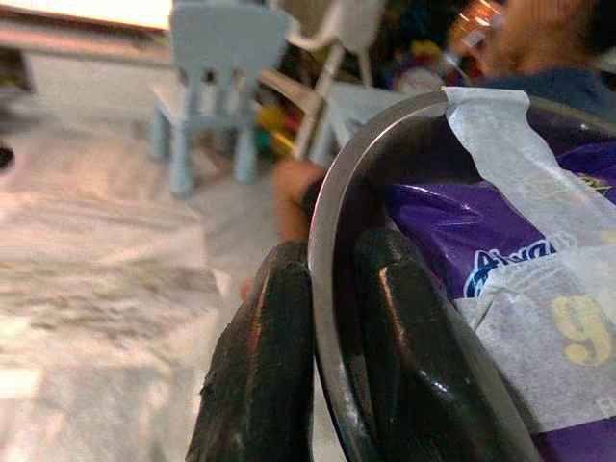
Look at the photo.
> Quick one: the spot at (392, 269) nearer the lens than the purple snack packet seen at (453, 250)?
Yes
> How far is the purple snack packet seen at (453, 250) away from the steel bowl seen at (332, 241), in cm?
3.5 centimetres
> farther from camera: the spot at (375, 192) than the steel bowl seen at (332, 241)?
Yes
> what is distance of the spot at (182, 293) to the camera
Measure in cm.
104.9 centimetres
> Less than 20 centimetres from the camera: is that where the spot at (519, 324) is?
Yes
